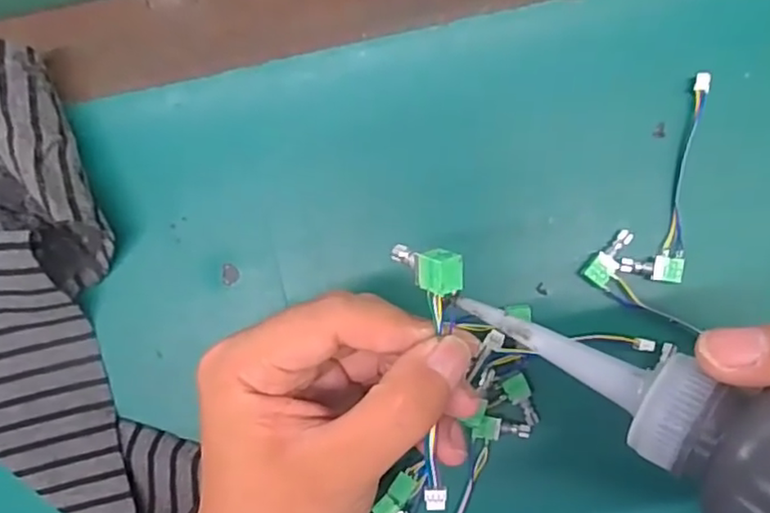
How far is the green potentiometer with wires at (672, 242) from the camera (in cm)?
30.5
